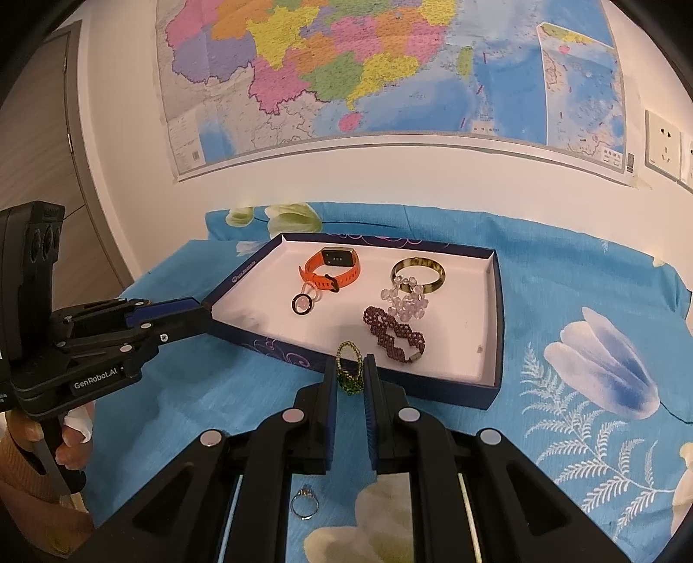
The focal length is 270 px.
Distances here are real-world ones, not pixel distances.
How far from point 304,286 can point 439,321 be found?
15.3 cm

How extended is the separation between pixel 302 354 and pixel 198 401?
0.111 m

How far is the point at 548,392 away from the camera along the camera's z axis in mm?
158

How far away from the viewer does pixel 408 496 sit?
0.418ft

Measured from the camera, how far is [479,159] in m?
0.285

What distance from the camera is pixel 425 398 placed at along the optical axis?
0.588 feet

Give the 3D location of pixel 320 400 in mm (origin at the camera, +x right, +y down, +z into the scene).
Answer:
(-9, 34, 84)

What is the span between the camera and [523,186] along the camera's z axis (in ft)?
0.905

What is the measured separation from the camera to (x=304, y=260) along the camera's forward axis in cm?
35.8

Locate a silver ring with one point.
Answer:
(304, 505)

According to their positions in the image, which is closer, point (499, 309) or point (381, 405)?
point (381, 405)

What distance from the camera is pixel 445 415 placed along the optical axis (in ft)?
0.551

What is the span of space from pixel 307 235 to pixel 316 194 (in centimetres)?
10.6

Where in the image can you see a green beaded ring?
(349, 368)

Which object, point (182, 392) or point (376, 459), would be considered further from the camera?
point (182, 392)

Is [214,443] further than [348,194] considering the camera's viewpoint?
No

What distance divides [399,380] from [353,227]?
0.282 metres

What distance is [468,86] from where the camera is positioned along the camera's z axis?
0.227 metres

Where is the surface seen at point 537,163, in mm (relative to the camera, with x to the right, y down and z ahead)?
(247, -178, 247)
